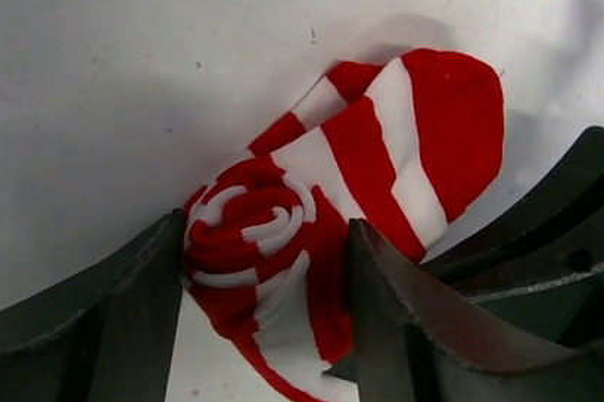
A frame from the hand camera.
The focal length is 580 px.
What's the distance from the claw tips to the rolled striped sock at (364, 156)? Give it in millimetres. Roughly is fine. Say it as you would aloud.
thirty-seven millimetres

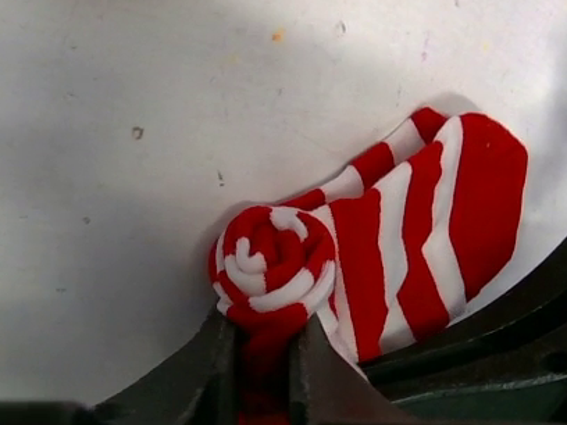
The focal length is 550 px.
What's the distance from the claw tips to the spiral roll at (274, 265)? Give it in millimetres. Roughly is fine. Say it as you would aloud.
twenty-two millimetres

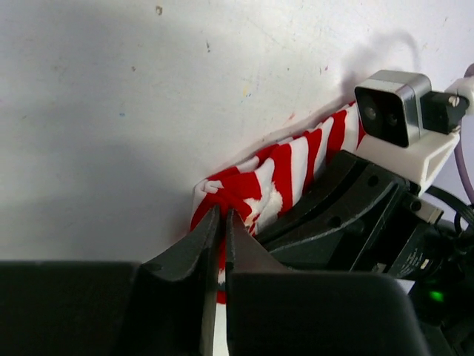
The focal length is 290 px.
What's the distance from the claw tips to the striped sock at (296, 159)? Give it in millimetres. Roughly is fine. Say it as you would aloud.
sixty-six millimetres

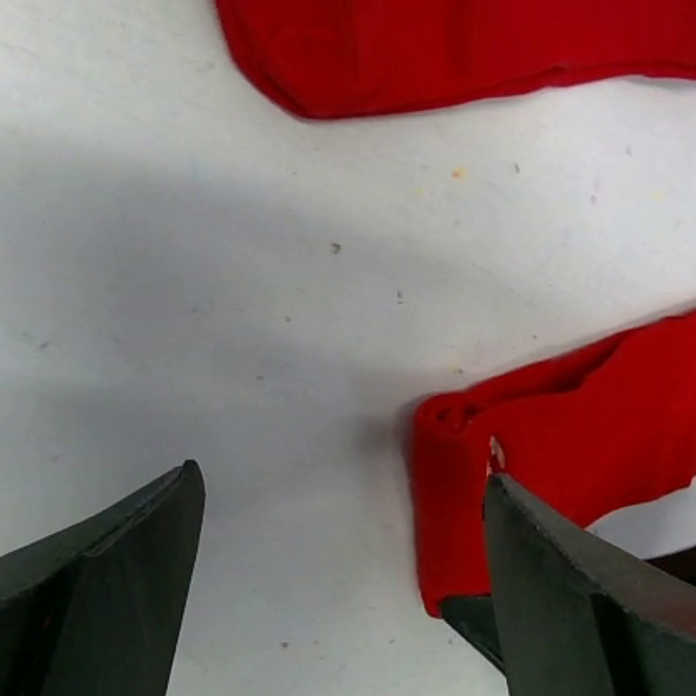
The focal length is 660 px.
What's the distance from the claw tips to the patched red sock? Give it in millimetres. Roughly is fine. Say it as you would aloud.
one hundred twenty-two millimetres

